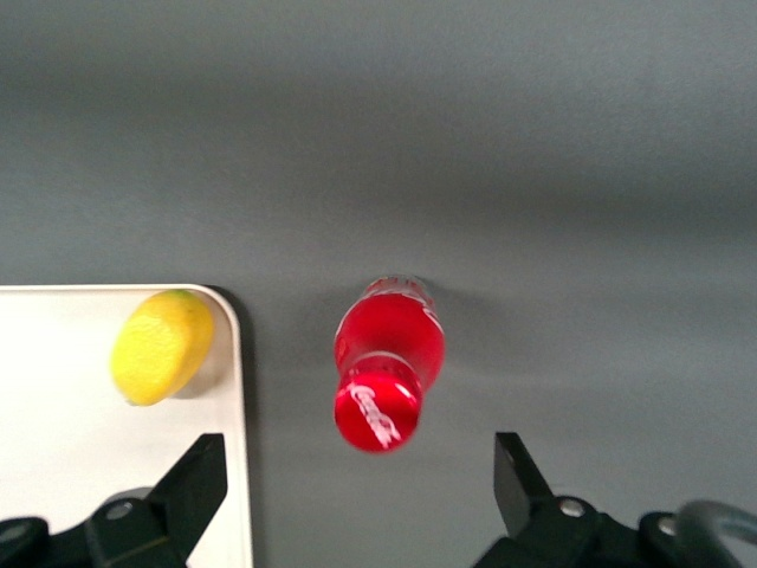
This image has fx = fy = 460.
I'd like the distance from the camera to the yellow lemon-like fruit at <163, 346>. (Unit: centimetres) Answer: About 26.7 cm
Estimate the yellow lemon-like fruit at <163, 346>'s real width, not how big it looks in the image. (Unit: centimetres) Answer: About 7.4 cm
